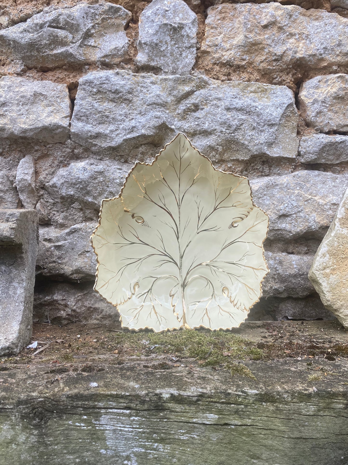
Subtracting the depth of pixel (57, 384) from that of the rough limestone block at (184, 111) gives 230 mm.
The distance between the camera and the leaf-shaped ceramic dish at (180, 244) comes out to 614 mm.
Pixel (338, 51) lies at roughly 684 mm from the camera.
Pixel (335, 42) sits 684 mm from the camera.
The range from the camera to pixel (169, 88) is 672 mm.
